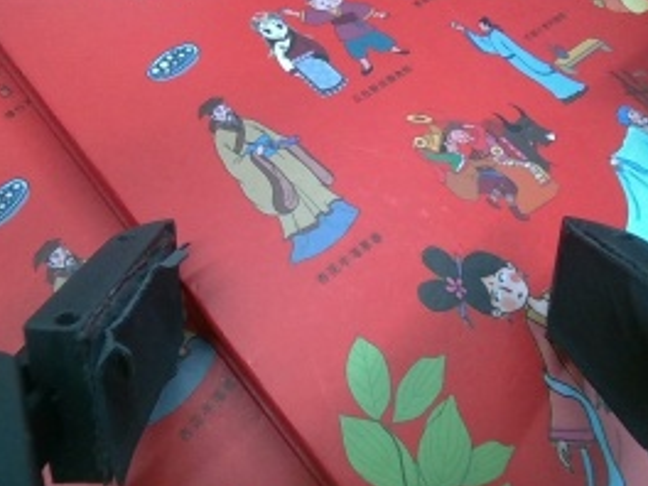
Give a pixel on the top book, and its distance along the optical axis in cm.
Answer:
(366,136), 11.3 cm

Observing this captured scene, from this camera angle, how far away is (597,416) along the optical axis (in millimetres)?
90

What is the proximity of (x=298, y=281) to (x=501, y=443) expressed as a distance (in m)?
0.042

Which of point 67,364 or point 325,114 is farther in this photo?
point 325,114

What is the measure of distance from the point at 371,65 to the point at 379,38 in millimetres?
12

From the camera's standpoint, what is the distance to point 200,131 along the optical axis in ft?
0.351

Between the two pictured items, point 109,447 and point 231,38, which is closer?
point 109,447

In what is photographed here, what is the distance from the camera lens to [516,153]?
0.116m

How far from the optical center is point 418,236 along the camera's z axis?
10.2 centimetres

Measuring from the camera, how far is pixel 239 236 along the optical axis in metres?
0.097

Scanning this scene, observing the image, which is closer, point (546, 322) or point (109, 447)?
point (109, 447)

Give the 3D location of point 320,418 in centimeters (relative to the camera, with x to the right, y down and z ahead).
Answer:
(-0.1, 2.8, 8.5)

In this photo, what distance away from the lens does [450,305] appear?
0.318ft

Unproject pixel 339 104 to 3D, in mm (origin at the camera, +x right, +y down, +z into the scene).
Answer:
(4, -31, 117)

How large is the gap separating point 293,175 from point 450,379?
47 millimetres

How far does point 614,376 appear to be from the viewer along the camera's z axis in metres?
0.076

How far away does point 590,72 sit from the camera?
13.8 cm

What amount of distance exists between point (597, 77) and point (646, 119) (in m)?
0.017
